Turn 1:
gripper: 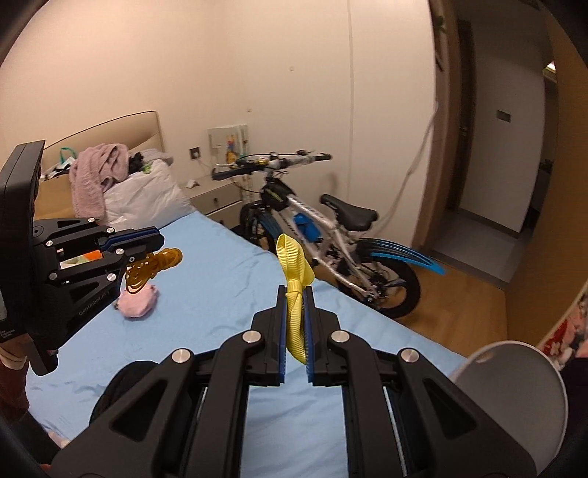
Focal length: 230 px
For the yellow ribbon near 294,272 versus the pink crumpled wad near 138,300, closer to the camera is the yellow ribbon.
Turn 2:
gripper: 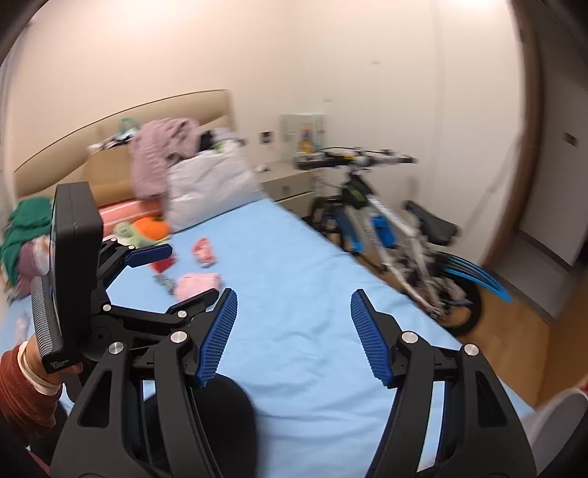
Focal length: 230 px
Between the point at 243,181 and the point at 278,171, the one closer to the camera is the point at 243,181.
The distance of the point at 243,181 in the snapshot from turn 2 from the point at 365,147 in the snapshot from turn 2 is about 73.3cm.
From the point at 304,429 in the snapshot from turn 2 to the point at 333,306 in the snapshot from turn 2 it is 32.5cm.
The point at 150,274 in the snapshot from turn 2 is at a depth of 67.9cm.
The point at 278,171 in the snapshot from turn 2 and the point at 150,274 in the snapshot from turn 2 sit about 115.9cm from each other.
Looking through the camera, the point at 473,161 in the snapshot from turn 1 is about 182.6cm away.
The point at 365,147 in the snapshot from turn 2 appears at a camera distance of 121.2cm.
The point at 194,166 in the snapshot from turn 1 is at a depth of 167.2cm.
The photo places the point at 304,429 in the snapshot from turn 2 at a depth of 30.2cm.
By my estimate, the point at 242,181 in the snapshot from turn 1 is 164.3cm from the camera.
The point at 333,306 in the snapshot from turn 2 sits 56.3cm from the camera.
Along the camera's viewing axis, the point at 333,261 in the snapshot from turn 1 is 110.6cm out.
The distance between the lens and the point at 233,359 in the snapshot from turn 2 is 43.9cm.
